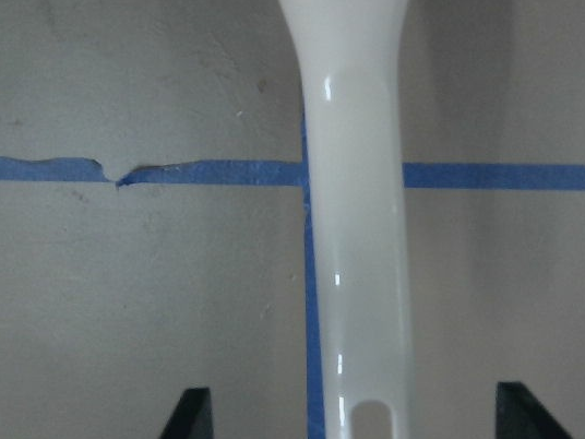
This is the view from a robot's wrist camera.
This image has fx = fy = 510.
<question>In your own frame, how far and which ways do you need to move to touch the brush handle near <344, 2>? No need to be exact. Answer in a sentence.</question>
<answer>5 mm to the left, 111 mm up and 32 mm back to get there.</answer>
